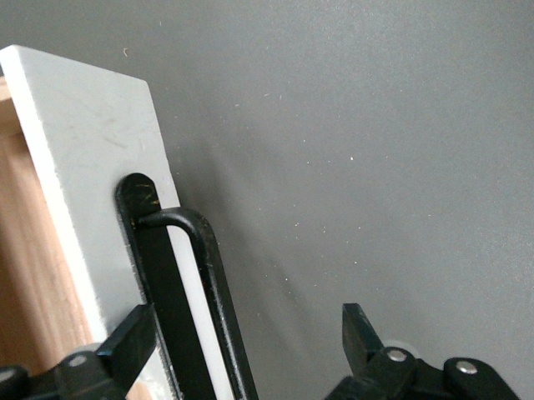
In which direction and by how much should the end effector translate sideways to align with the black bar handle at (209,275) (centimeters)? left 1.9
